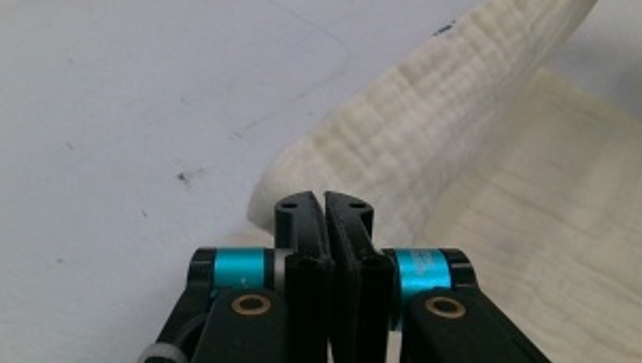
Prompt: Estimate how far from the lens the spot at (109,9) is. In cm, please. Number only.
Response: 30.0

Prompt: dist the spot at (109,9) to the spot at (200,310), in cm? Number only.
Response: 28.9

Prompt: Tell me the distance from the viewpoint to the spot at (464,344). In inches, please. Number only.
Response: 2.5

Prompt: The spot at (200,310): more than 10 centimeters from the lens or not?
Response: No

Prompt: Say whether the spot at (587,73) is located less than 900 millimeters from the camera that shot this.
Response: Yes

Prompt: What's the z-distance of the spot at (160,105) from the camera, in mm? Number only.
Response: 246

